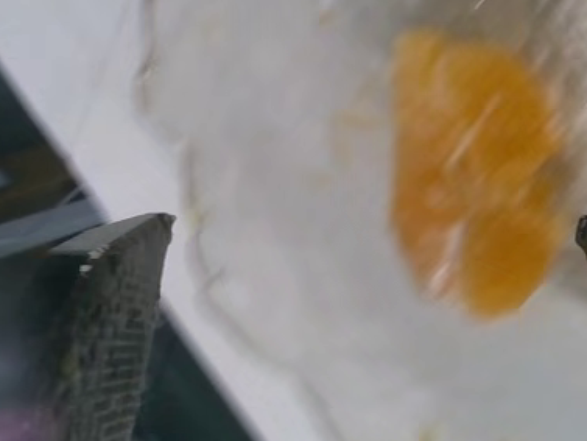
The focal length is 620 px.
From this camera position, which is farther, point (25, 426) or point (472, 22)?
point (472, 22)

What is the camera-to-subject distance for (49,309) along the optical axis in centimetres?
6.6

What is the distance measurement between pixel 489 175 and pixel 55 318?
0.096 m

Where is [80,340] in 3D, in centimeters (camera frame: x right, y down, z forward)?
(-2.3, 1.3, 6.8)

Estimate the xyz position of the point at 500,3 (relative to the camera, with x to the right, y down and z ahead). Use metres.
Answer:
(0.044, -0.046, 0.126)

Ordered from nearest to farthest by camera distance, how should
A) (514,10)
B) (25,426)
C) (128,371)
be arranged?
(25,426)
(128,371)
(514,10)

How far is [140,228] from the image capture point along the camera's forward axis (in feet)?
0.316

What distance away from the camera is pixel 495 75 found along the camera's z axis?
5.02 inches

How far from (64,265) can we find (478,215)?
92mm

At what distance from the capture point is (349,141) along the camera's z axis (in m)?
0.183

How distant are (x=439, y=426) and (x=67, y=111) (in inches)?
9.95

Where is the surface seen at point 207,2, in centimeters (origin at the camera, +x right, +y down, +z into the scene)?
(-3.0, -7.7, 21.1)

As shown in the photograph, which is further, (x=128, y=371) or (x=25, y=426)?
(x=128, y=371)

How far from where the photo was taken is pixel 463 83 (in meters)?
0.130

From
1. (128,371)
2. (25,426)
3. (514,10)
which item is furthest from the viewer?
(514,10)

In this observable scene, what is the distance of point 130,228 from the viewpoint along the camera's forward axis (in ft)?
0.311

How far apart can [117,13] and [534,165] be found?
0.656ft

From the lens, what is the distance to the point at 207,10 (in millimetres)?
213

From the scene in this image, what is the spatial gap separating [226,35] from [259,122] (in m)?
0.032

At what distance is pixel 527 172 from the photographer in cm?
12.9

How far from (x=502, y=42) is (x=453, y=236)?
0.146 ft

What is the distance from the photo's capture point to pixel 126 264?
8.4cm
